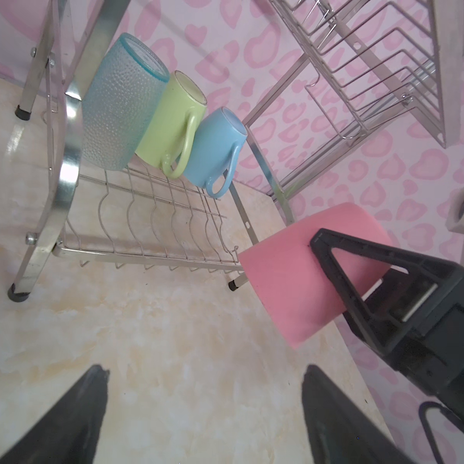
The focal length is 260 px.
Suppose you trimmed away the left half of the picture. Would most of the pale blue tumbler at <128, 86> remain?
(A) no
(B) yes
(A) no
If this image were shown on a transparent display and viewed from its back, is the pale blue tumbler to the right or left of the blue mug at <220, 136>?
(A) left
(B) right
(B) right
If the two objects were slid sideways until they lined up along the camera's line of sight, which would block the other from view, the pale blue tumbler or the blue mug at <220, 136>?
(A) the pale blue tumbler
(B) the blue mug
(A) the pale blue tumbler
